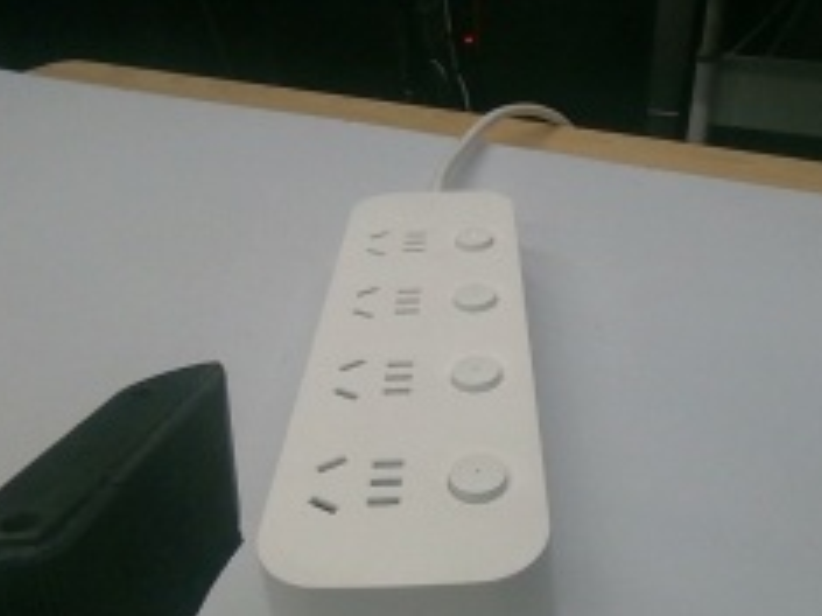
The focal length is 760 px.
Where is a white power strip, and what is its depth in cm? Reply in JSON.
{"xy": [404, 540], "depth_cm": 17.1}
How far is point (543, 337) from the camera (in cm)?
29.0
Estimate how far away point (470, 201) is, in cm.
31.8
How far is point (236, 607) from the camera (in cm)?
19.3
